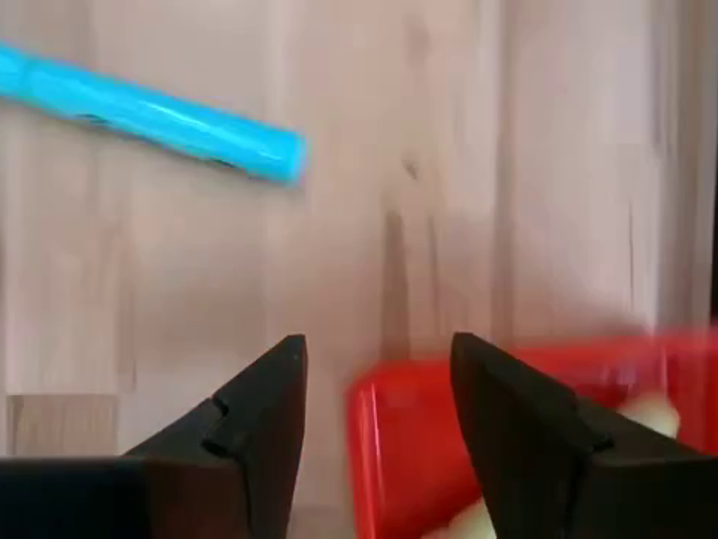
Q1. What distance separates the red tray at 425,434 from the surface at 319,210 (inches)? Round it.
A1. Around 4 in

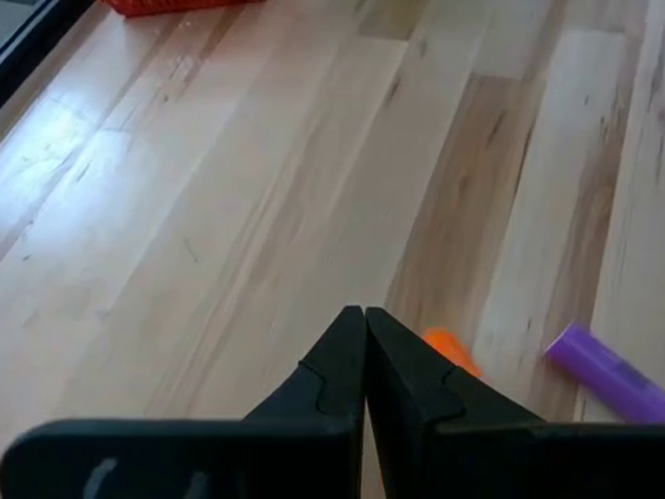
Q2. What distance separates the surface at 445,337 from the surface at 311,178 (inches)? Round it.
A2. Around 5 in

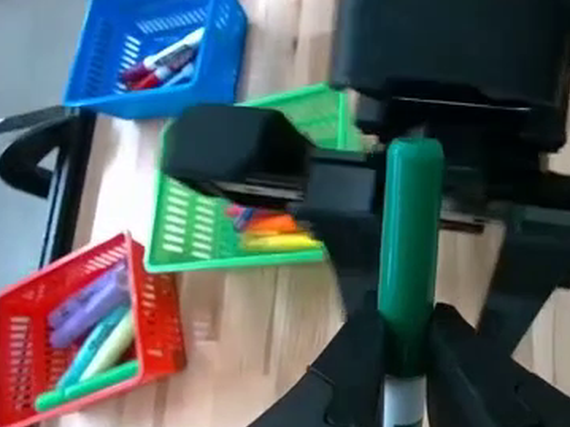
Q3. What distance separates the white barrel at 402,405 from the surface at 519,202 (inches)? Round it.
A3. Around 3 in

